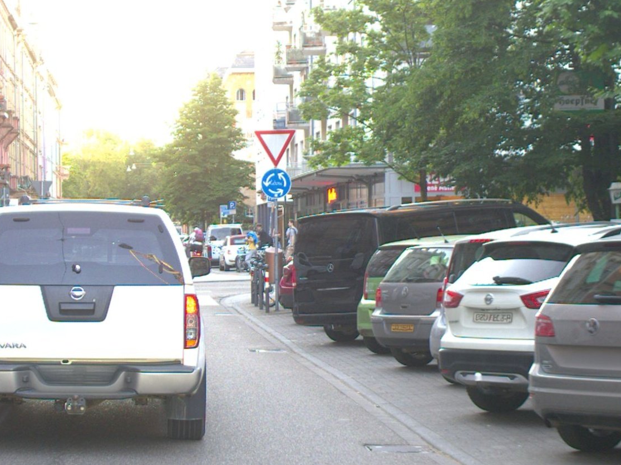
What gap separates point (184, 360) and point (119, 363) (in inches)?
17.7

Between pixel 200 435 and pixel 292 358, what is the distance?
35.5 ft

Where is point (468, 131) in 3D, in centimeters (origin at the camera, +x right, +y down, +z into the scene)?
(335, -213, 4063)

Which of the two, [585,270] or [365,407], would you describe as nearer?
[585,270]

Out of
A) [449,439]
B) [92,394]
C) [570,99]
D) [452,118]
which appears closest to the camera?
[92,394]

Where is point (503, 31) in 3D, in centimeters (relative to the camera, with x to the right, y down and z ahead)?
(360, -372, 3578)

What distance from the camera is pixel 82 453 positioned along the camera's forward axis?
13529 mm

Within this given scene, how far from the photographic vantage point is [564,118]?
3784 centimetres

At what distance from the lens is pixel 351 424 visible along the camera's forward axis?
16.0 metres

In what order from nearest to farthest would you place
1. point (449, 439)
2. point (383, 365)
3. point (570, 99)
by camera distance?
point (449, 439) < point (383, 365) < point (570, 99)

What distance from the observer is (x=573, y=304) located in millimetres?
12911

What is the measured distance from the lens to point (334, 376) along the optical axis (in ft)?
68.9

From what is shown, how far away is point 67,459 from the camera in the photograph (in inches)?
516

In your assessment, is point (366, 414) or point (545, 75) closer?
point (366, 414)

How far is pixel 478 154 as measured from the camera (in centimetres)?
3644

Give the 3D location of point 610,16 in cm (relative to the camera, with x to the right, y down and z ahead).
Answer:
(493, -354, 3166)

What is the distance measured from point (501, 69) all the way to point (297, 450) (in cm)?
2268

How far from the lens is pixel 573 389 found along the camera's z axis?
41.9 feet

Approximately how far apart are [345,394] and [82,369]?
622 cm

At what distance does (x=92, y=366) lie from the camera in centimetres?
1303

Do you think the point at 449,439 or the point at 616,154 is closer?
the point at 449,439

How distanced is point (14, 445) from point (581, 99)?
24264 millimetres

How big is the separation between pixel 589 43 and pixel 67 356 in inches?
972
